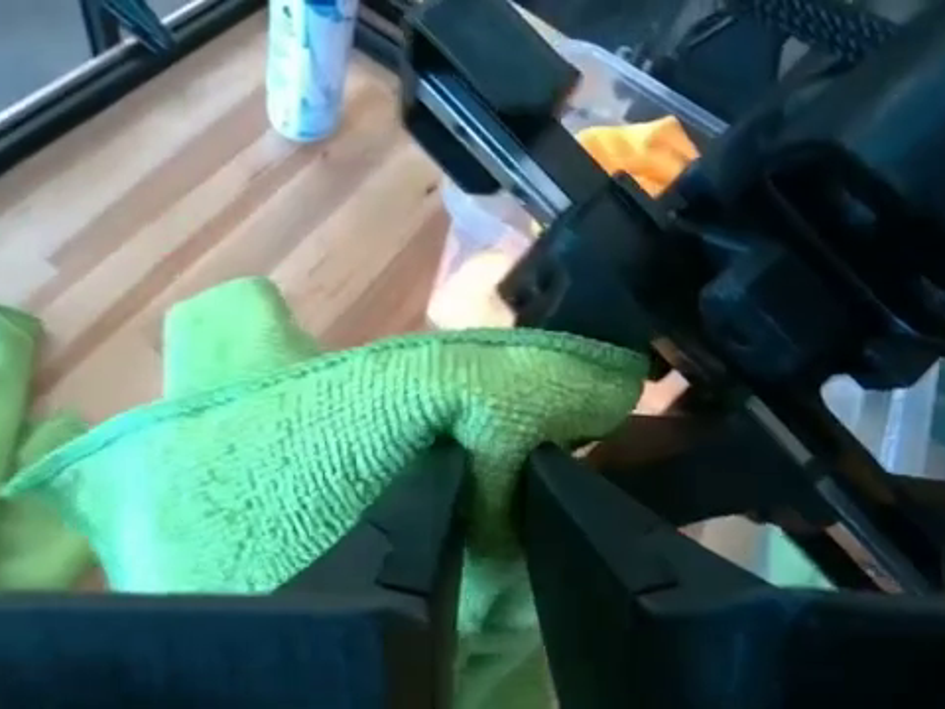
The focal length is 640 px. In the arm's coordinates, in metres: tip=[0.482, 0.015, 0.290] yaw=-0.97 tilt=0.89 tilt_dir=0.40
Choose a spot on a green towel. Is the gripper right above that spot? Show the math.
Green towel: at (483, 457)
Where the gripper would land: (498, 471)
Gap right in the image ≈ -0.005 m
Gap up in the image ≈ -0.002 m
Image right, in the arm's axes = (cos(yaw), sin(yaw)) = (cos(-0.97), sin(-0.97)) = (0.565, -0.825)
Image up, in the arm's axes = (-sin(yaw), cos(yaw)) = (0.825, 0.565)
Move = gap right * image right + gap up * image up = -0.005 * (0.565, -0.825) + (-0.002) * (0.825, 0.565) = (-0.004, 0.003) m
Target = tip + move = (0.482, 0.015) + (-0.004, 0.003) = (0.478, 0.018) m
Length of the move = sqrt((-0.004)^2 + 0.003^2) = 0.005 m
Lined up (within 0.02 m)? 0.005 < 0.02, so yes
